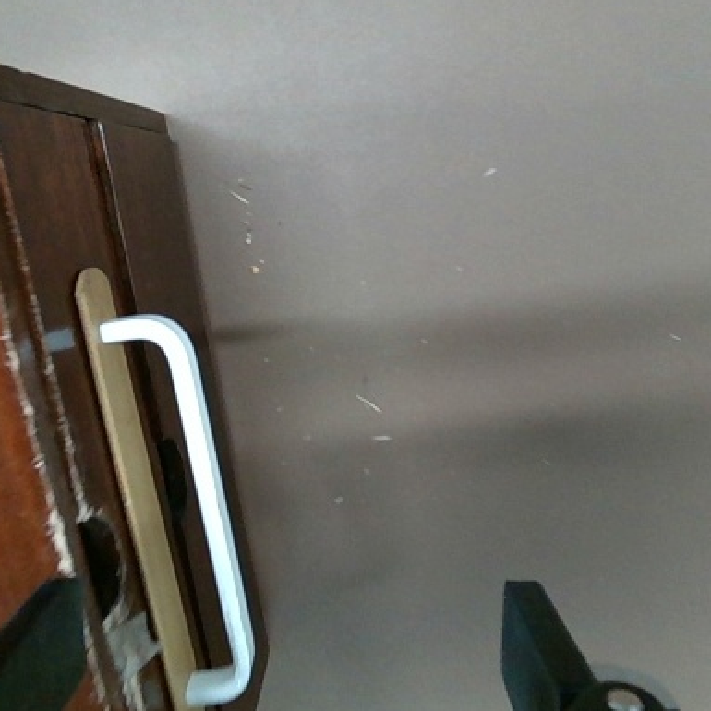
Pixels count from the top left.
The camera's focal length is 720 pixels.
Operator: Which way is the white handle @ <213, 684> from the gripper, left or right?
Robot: left
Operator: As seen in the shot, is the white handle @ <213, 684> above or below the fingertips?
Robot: below
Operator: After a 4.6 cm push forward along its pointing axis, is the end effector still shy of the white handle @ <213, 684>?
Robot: yes
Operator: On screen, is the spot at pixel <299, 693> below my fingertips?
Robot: yes
